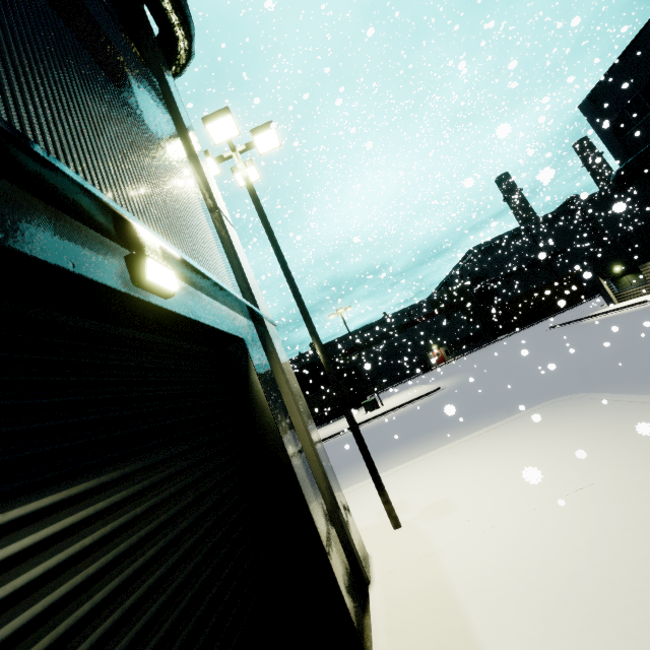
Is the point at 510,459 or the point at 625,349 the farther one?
the point at 625,349

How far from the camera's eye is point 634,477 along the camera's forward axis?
198 inches

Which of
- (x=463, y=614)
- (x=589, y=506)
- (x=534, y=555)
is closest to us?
(x=463, y=614)

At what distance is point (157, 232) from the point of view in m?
3.60

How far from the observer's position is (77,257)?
2.11 m

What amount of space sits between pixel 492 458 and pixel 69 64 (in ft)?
33.3

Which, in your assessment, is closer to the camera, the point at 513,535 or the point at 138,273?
the point at 138,273

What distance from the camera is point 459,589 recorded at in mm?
4355

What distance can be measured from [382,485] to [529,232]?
6276cm

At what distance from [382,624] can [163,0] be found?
1332 centimetres

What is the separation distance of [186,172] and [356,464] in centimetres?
1288

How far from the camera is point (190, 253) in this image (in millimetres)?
4367

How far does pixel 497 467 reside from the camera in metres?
7.44

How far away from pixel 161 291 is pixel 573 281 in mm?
67033

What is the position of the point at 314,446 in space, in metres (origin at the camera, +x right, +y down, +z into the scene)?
(-0.19, 2.14, 5.74)

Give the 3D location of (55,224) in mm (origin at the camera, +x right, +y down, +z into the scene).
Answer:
(-1690, -627, 2037)

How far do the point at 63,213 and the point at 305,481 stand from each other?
4446 mm

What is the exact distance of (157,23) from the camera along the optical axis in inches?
335

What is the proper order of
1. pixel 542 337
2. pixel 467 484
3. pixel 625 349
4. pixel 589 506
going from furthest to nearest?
pixel 542 337 → pixel 625 349 → pixel 467 484 → pixel 589 506

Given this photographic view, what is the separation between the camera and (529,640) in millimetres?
3297

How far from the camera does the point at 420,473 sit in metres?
9.15

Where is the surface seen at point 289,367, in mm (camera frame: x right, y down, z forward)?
(-727, 874, 6742)

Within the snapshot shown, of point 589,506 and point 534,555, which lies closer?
point 534,555
